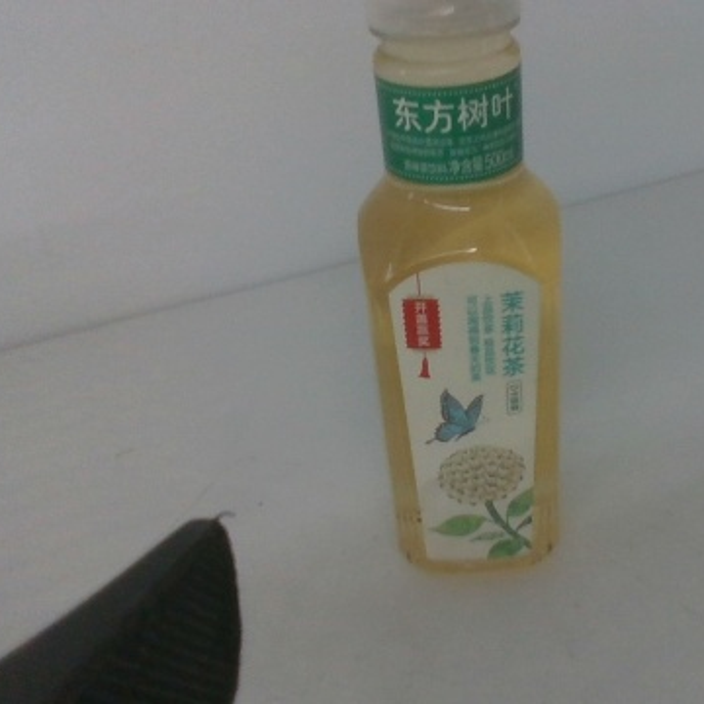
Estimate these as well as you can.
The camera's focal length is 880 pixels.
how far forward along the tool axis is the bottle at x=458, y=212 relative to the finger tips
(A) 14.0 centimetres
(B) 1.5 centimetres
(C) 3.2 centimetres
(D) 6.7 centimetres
(A) 14.0 centimetres
